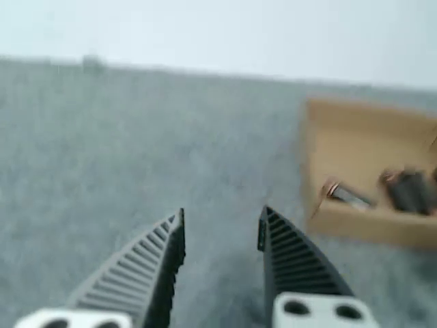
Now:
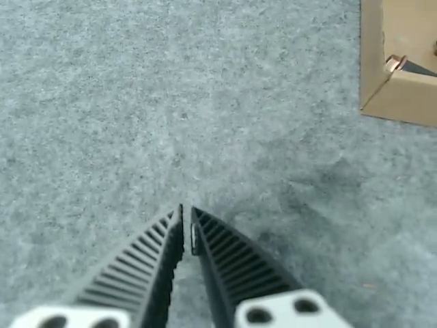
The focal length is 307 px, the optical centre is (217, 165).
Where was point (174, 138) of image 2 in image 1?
hidden
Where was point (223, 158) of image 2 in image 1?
[192, 275]
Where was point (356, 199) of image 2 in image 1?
hidden
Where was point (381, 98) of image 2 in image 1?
[316, 222]
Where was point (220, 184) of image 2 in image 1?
[189, 299]
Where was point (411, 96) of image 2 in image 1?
[338, 220]
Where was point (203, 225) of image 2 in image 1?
on the gripper
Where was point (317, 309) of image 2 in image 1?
on the gripper
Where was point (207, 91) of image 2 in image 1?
hidden
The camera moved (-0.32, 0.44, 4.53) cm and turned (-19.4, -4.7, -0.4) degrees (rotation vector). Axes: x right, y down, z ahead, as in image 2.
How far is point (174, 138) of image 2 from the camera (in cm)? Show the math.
In image 1: hidden, so can't triangulate
Depth ≈ 19.9 cm
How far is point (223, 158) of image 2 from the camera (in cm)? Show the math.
In image 1: (192, 275)
Lens distortion: small
With the camera's turn undone = (192, 275) rotated by (19.4, 4.7, 0.4) degrees = (218, 166)
Shift in y = 166 - 158 = 8 px, too small to triangulate
Depth ≈ 19.2 cm
